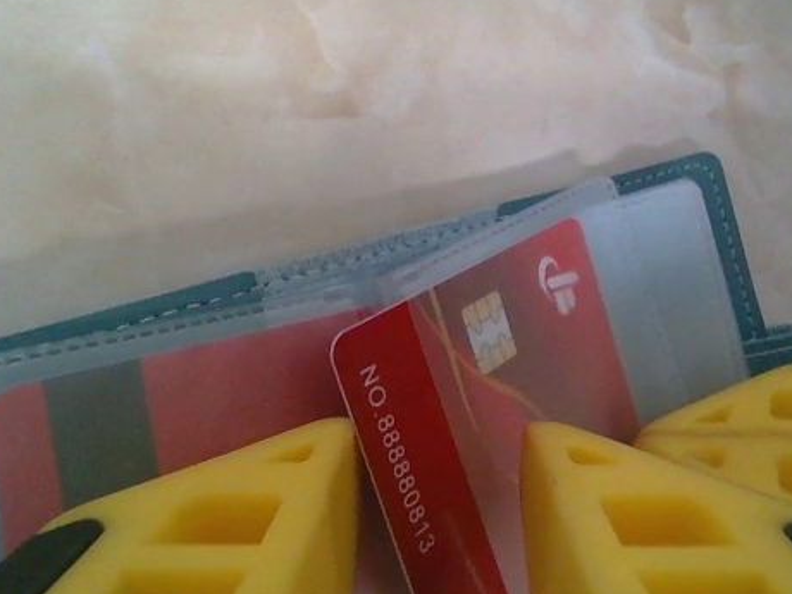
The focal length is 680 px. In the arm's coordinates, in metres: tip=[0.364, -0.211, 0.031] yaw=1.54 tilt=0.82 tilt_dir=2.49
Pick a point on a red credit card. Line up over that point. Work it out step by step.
Red credit card: at (507, 346)
Where the gripper would land: (436, 452)
Offset right in the image: about 0.015 m
Offset up in the image: about 0.015 m
Image right, in the arm's axes = (cos(yaw), sin(yaw)) = (cos(1.54), sin(1.54)) = (0.031, 1.000)
Image up, in the arm's axes = (-sin(yaw), cos(yaw)) = (-1.000, 0.031)
Move = offset right * image right + offset up * image up = 0.015 * (0.031, 1.000) + 0.015 * (-1.000, 0.031) = (-0.015, 0.015) m
Target = tip + move = (0.364, -0.211) + (-0.015, 0.015) = (0.349, -0.196) m
Distance to move = sqrt((-0.015)^2 + 0.015^2) = 0.021 m
Lined up already (within 0.02 m)? 0.021 >= 0.02, so no
